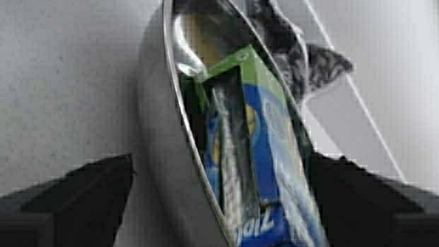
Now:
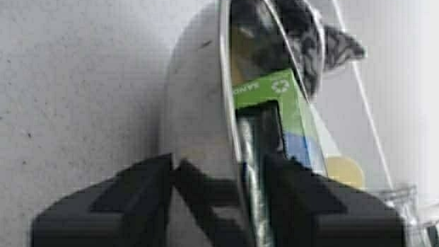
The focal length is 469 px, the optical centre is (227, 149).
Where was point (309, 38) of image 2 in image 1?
[295, 51]
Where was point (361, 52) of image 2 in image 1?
[350, 67]
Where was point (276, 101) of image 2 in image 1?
[239, 66]
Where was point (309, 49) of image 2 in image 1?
[296, 60]
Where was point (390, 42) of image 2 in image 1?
[381, 59]
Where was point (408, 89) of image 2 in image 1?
[412, 107]
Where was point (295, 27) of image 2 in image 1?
[284, 45]
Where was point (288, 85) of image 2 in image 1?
[247, 55]
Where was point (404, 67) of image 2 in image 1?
[401, 84]
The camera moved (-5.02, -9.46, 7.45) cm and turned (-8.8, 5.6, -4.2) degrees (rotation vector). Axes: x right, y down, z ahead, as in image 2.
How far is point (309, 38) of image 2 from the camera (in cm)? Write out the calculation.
Match in image 1: (295, 51)
Lens distortion: small
Without the rotation = (295, 51) rotated by (8.8, -5.6, 4.2) degrees = (261, -22)
Disparity in y = -22 - 38 = -60 px
Pixels from centre = -22 - 149 = -171 px
Depth = (focal length × move down - pixels from centre × move ahead) / disparity = (469 × (-9.46) - (-171) × 7.45) / (-60) = (-4436.74 - (-1273.95)) / (-60) = -3162.79 / (-60) = 52.7 cm
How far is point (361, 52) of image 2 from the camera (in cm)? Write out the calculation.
Match in image 1: (350, 67)
Lens distortion: small
Without the rotation = (350, 67) rotated by (8.8, -5.6, 4.2) degrees = (314, 1)
Disparity in y = 1 - 52 = -51 px
Pixels from centre = 1 - 149 = -148 px
Depth = (focal length × move down - pixels from centre × move ahead) / disparity = (469 × (-9.46) - (-148) × 7.45) / (-51) = (-4436.74 - (-1102.6)) / (-51) = -3334.14 / (-51) = 65.4 cm
